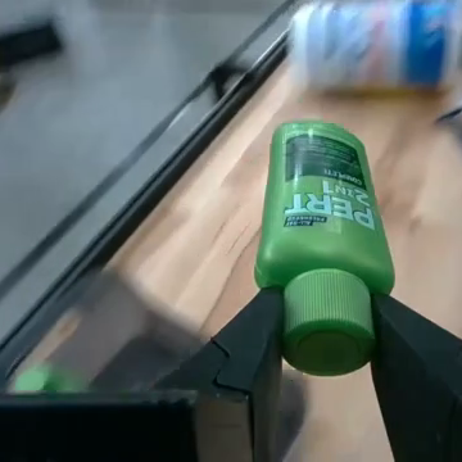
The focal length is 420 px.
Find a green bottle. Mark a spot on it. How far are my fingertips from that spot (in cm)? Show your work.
Where the fingertips would meet: pixel (324, 307), depth ~ 11.0 cm
Green bottle: pixel (324, 254), depth ~ 10.3 cm
Ahead = object depth - fingertip depth = 10.3 - 11.0 = -0.7 cm
Right of the fingertips ~ -0.1 cm
Down from the fingertips ~ -1.4 cm
Straight-line distance = sqrt(ahead**2 + right**2 + down**2) = sqrt((-0.7)**2 + (-0.1)**2 + (-1.4)**2) = 1.6 cm
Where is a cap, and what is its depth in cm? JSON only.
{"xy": [329, 325], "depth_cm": 9.1}
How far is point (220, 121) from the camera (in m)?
0.56
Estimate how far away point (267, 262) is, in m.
0.11
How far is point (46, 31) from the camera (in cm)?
274.2
